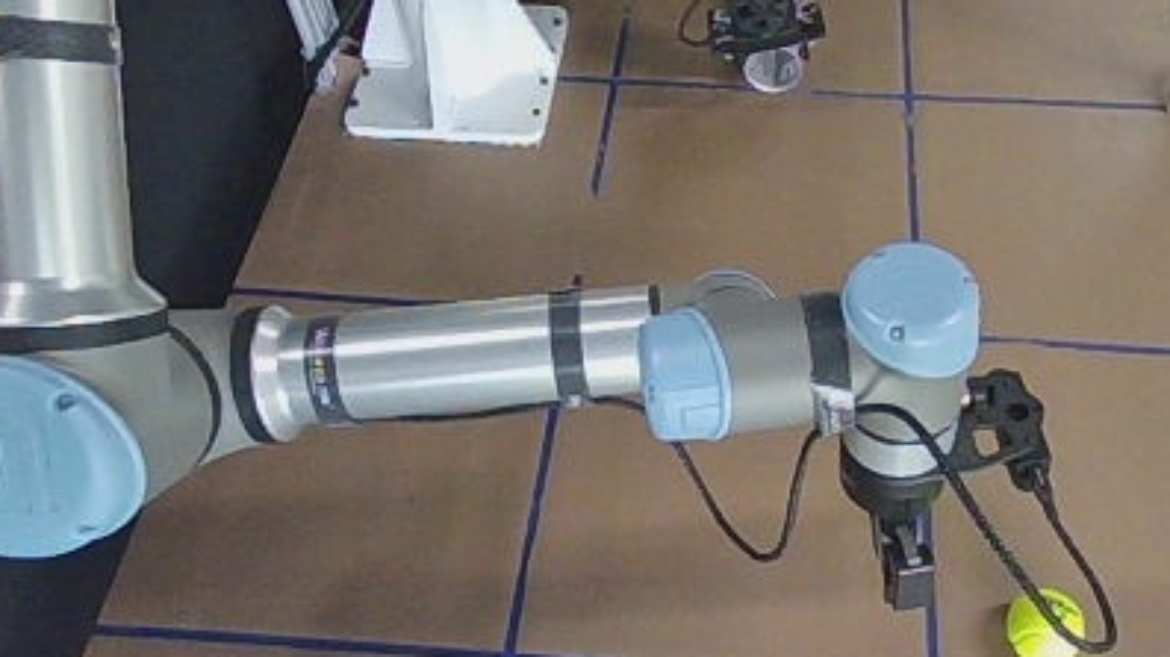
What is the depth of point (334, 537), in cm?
109.2
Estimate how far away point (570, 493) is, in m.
1.119
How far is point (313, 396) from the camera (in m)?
0.726
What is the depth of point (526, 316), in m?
0.731
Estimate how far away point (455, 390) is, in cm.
73.3
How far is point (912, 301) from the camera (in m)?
0.588
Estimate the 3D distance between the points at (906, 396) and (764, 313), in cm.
9.3
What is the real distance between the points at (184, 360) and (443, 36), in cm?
78.9
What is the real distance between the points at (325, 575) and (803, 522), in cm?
47.5
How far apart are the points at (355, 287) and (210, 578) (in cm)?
37.0
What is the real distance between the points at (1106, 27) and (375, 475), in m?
1.165
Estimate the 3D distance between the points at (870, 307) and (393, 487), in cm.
69.6
